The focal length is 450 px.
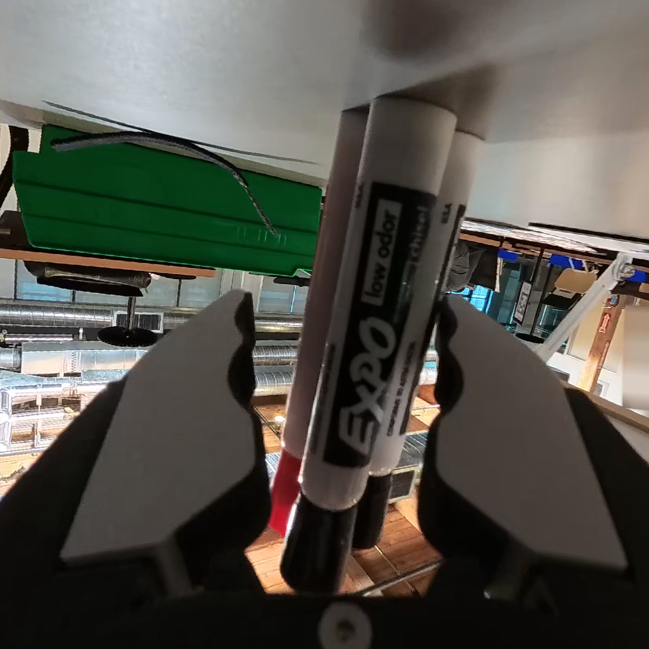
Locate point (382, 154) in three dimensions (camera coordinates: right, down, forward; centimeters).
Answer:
(1.3, -3.5, 9.1)

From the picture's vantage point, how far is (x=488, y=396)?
0.088 m

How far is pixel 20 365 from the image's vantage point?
16.282 ft

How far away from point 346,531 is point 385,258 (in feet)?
0.233

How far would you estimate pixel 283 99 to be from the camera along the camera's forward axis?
0.113 m

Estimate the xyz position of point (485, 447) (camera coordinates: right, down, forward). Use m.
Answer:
(0.029, 0.021, 0.077)

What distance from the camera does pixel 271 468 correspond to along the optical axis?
3.311 meters

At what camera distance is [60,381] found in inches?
178.56

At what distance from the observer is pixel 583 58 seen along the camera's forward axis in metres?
0.054

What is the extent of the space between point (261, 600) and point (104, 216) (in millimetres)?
432

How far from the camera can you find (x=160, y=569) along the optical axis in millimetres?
64

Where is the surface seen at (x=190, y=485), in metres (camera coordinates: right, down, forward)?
(-0.020, 0.025, 0.072)

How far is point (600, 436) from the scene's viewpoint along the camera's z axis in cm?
7.9

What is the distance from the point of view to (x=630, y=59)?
5.1cm
